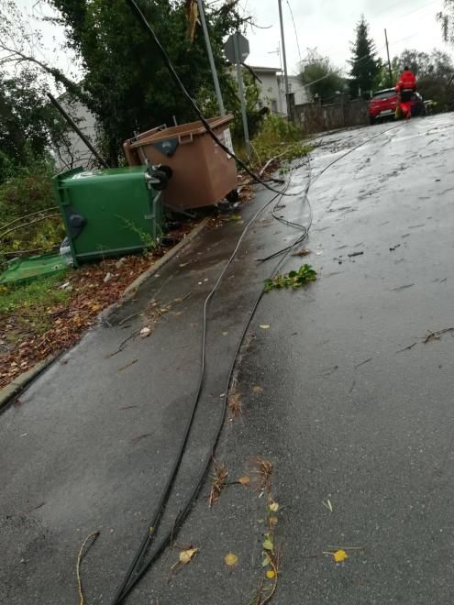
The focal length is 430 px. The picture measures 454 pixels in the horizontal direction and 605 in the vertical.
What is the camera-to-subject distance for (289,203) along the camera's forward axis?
25.8ft

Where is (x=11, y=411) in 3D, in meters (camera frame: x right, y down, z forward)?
(-1.77, 0.89, 3.56)

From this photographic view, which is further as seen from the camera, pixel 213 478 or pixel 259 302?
pixel 259 302

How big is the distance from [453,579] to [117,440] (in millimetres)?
1975

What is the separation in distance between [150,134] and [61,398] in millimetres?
6723

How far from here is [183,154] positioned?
23.9ft

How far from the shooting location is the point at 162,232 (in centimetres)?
710

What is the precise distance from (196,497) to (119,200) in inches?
191

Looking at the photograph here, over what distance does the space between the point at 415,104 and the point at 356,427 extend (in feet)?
61.6

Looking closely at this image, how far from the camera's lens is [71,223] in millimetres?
6241

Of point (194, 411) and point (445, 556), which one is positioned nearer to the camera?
point (445, 556)

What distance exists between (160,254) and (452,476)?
5.26 m

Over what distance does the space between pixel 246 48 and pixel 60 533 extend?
1214 cm

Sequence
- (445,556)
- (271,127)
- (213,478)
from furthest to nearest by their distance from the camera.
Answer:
(271,127) → (213,478) → (445,556)

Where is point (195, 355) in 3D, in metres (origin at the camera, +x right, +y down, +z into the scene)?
(-0.26, 0.44, 3.62)

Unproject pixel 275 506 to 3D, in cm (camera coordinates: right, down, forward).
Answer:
(23, 97, 205)

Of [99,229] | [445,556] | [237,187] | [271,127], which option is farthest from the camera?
[271,127]

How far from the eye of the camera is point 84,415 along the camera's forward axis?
3203 millimetres

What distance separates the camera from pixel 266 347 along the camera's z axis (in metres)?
3.45

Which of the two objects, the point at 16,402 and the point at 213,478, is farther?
the point at 16,402

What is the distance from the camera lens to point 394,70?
53982 mm

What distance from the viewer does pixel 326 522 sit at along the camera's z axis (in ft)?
6.28

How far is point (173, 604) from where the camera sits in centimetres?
176
